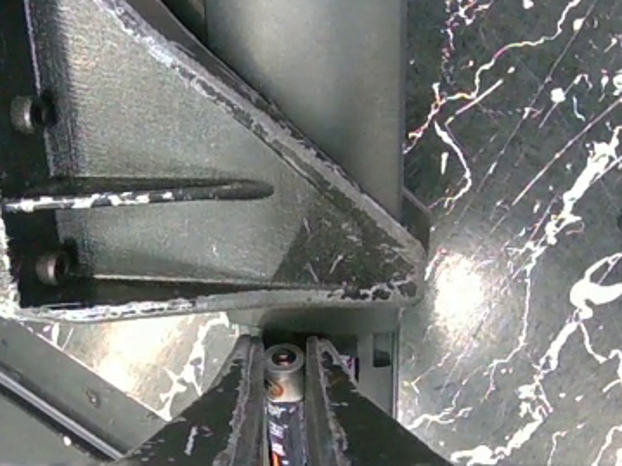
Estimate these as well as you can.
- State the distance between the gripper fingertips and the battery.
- About 0.022 metres.
